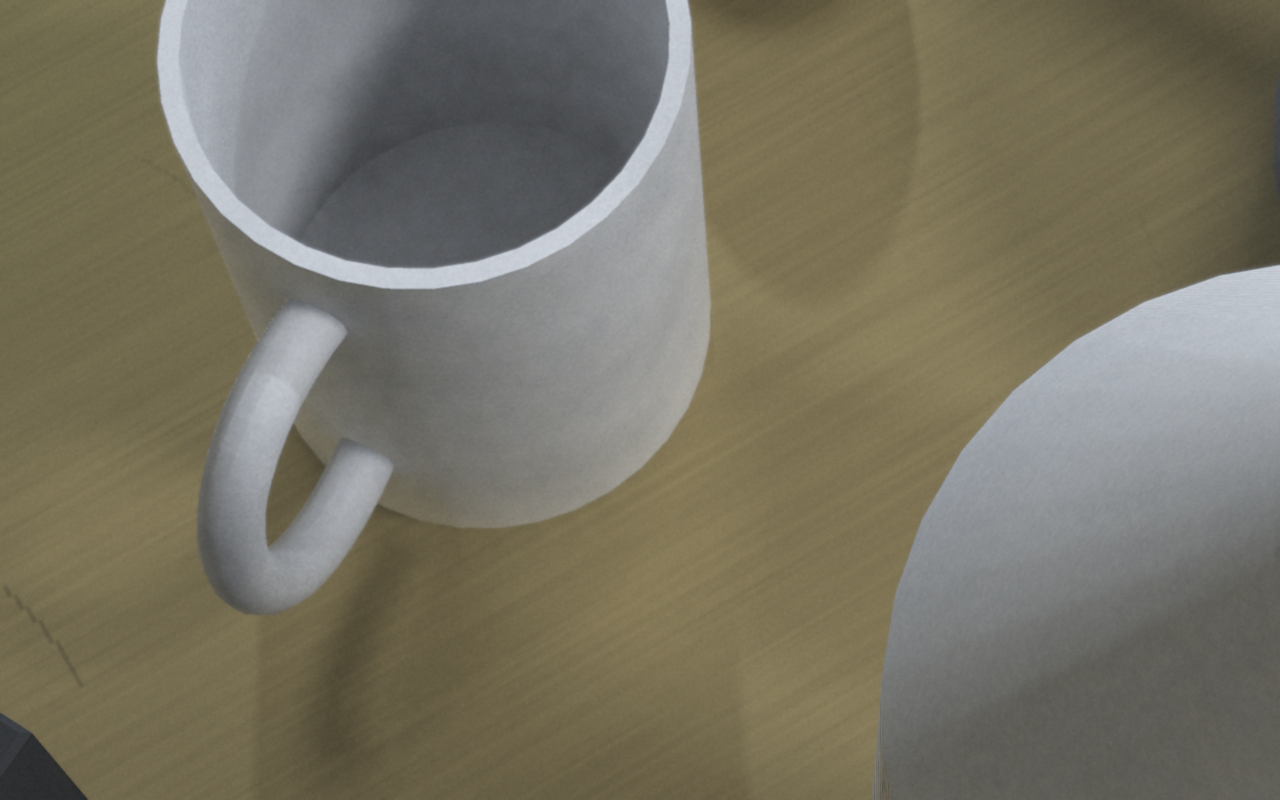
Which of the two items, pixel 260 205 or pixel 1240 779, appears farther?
pixel 260 205

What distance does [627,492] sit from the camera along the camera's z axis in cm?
55.5

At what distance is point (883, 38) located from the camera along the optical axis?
0.58m

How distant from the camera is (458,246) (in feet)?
1.86

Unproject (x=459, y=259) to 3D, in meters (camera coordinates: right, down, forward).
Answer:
(-0.031, -0.024, 0.567)

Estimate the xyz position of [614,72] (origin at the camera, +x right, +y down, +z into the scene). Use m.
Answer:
(-0.004, -0.053, 0.536)

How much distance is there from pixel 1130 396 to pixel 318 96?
27.8cm

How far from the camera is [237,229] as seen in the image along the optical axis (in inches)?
18.18

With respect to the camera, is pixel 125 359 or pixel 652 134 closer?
pixel 652 134

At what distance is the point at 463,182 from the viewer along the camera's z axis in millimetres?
572

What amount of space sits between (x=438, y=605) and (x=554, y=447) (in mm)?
42

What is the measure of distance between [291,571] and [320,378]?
0.03 m

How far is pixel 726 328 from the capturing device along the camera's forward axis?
0.56m

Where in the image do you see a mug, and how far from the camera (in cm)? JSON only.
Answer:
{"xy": [431, 184], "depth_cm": 57.2}

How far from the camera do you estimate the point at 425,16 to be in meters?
0.54

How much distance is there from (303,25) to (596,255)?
0.262 feet

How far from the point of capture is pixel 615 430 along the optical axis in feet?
1.75
